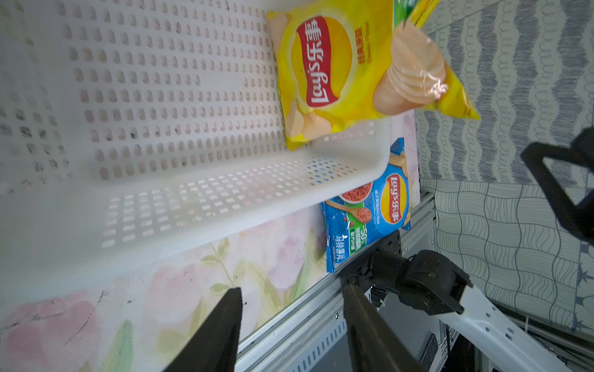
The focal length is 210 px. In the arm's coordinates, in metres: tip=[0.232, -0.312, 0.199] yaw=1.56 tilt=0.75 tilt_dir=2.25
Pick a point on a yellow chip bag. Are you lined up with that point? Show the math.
Yellow chip bag: pixel (359, 70)
Where the gripper would land if lowered straight down: (203, 225)
Offset right in the picture ≈ 0.110 m
Offset up in the picture ≈ 0.144 m
Picture right, in the arm's axes = (cos(yaw), sin(yaw)) = (cos(1.56), sin(1.56)) = (0.011, 1.000)
Picture up, in the arm's axes = (-sin(yaw), cos(yaw)) = (-1.000, 0.011)
Move = offset right * picture right + offset up * picture up = 0.110 * (0.011, 1.000) + 0.144 * (-1.000, 0.011) = (-0.143, 0.112) m
Goal = tip + move = (0.232, -0.312) + (-0.143, 0.112) = (0.089, -0.200) m
Length of the move = sqrt((-0.143)^2 + 0.112^2) = 0.182 m
Lined up (within 0.02 m)? 0.182 >= 0.02, so no
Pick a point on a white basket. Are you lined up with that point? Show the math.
White basket: pixel (147, 160)
Where the gripper would land if lowered straight down: (203, 225)
Offset right in the picture ≈ -0.053 m
Offset up in the picture ≈ 0.067 m
Picture right, in the arm's axes = (cos(yaw), sin(yaw)) = (cos(1.56), sin(1.56)) = (0.011, 1.000)
Picture up, in the arm's axes = (-sin(yaw), cos(yaw)) = (-1.000, 0.011)
Move = offset right * picture right + offset up * picture up = -0.053 * (0.011, 1.000) + 0.067 * (-1.000, 0.011) = (-0.068, -0.052) m
Goal = tip + move = (0.232, -0.312) + (-0.068, -0.052) = (0.164, -0.364) m
Length of the move = sqrt((-0.068)^2 + (-0.052)^2) = 0.086 m
Lined up (within 0.02 m)? 0.086 >= 0.02, so no
